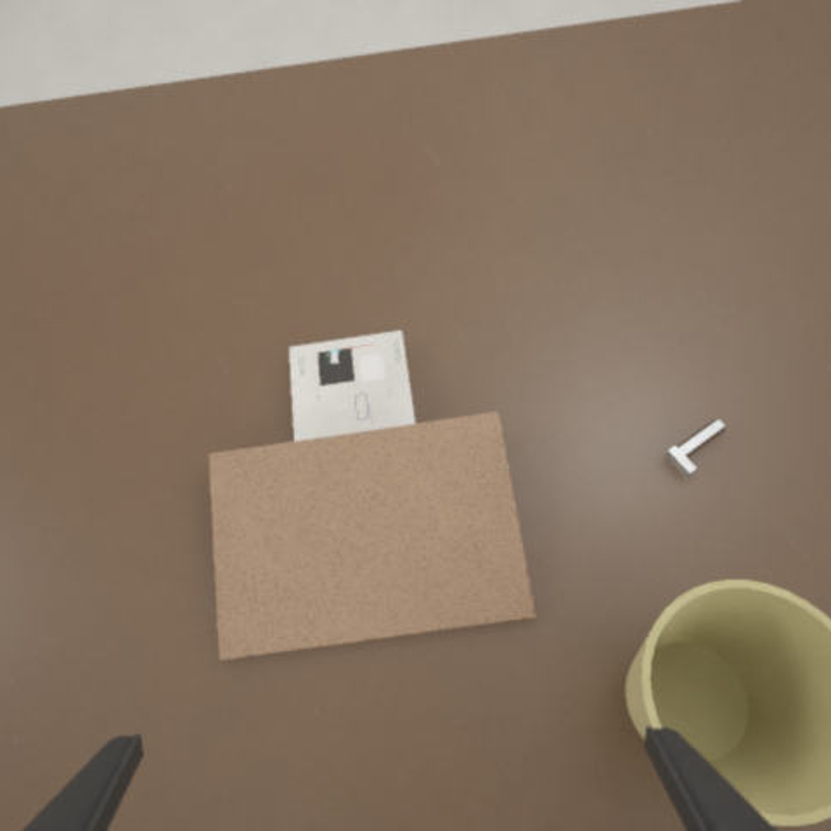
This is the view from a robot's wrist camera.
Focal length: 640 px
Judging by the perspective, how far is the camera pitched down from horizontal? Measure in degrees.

65 degrees.

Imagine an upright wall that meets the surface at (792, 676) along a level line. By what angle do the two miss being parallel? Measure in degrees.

9 degrees.

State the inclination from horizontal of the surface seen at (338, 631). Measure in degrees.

10 degrees.

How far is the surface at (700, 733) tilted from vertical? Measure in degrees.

90 degrees.

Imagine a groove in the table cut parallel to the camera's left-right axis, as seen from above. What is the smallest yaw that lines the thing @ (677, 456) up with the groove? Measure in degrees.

34 degrees.

